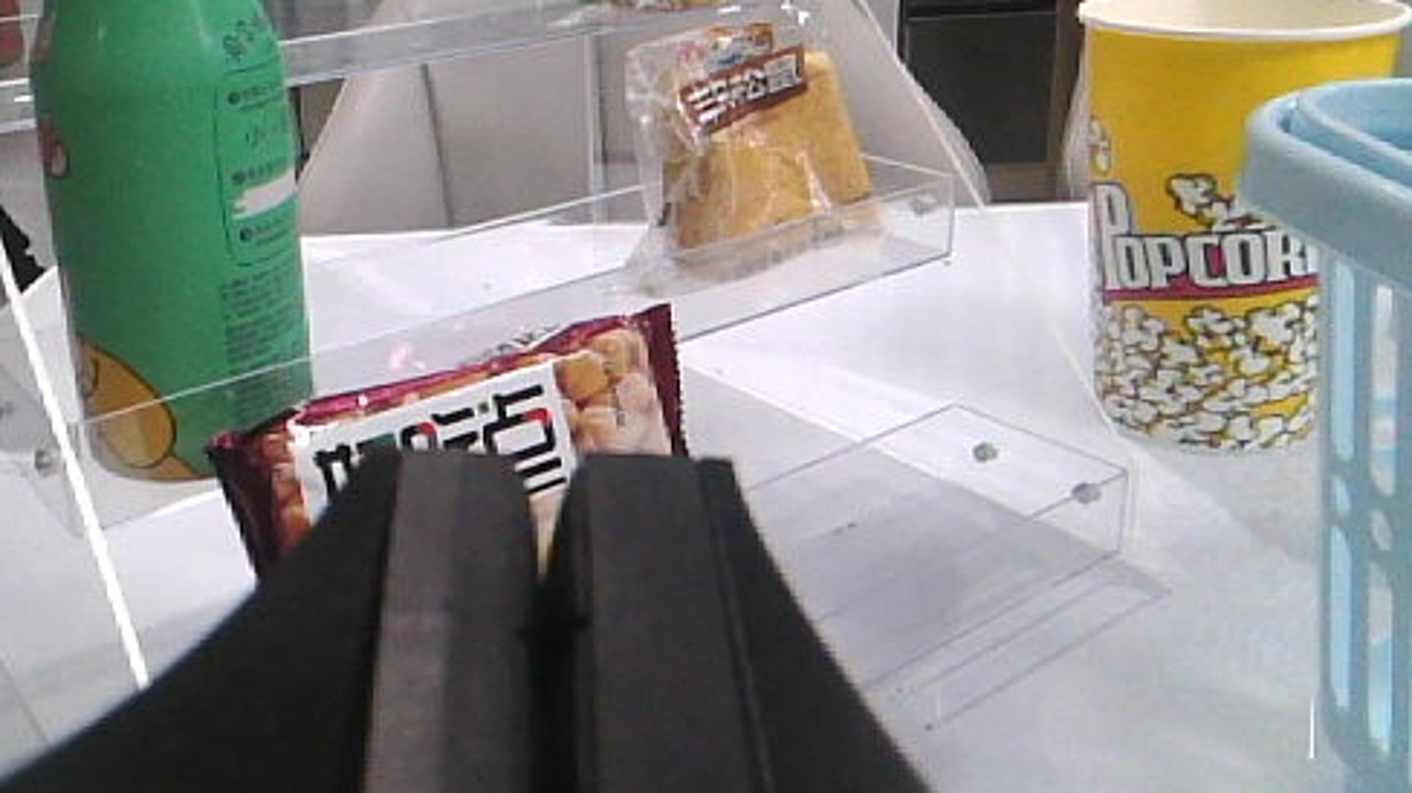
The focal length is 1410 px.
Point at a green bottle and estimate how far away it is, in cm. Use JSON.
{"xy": [169, 94], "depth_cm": 35.5}
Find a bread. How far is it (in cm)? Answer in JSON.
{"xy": [753, 140], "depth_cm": 50.3}
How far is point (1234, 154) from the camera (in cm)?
53.9
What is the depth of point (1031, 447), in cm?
59.5
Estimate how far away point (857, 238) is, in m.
0.523
